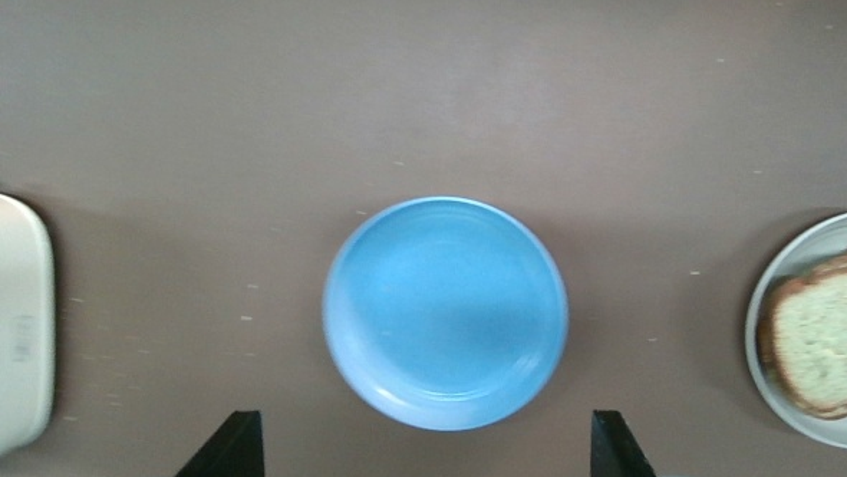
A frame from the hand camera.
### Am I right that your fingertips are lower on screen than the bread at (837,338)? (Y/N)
Y.

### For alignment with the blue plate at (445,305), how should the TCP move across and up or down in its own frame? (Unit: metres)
0.006 metres left, 0.044 metres down.

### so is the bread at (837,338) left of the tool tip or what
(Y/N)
N.

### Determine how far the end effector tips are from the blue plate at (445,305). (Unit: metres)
Around 0.310 metres.

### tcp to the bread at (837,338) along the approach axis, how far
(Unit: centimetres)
Around 25.1 centimetres.

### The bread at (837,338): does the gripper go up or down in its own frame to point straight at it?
Down.

